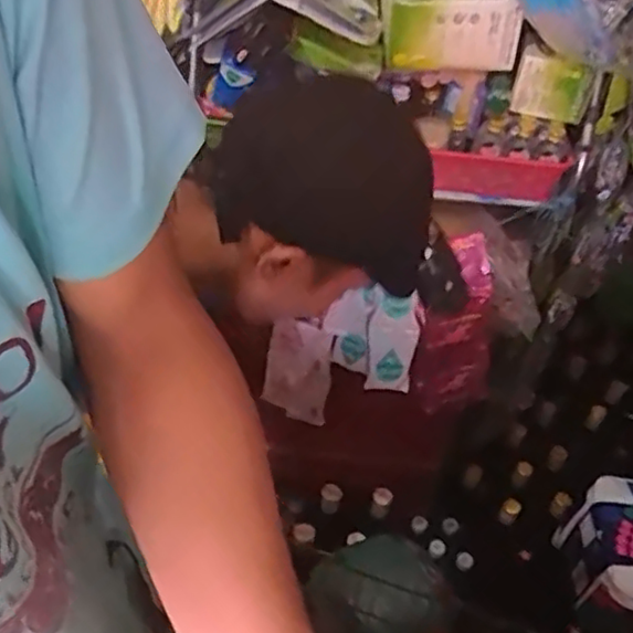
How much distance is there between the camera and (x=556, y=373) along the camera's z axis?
1529 millimetres

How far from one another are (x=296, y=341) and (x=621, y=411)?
38.11 inches

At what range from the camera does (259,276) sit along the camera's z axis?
621 millimetres

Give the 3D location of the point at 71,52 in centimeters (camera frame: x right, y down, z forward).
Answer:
(-8.9, -9.6, 26.3)

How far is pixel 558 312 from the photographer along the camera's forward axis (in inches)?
43.39

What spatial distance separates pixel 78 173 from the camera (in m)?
0.284

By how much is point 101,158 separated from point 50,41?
52 millimetres

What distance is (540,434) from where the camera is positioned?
4.910 feet

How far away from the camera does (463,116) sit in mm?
860

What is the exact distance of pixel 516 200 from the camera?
90.1 cm

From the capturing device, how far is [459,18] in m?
0.793

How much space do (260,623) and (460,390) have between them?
0.793 m

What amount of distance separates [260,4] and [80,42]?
56.6 cm

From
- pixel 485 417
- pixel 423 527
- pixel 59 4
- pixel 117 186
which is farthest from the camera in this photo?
pixel 423 527

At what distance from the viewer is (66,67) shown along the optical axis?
0.262 metres

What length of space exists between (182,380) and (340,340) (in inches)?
26.77

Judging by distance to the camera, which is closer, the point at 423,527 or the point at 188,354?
the point at 188,354

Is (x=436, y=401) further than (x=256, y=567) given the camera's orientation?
Yes

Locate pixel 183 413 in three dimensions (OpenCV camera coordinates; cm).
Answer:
(-6.7, 4.9, 35.7)

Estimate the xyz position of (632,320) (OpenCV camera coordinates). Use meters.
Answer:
(0.678, 0.010, 1.519)

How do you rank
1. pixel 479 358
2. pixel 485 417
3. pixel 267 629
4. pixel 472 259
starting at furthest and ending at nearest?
pixel 485 417 → pixel 479 358 → pixel 472 259 → pixel 267 629

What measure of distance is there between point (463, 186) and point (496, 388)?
17.58 inches
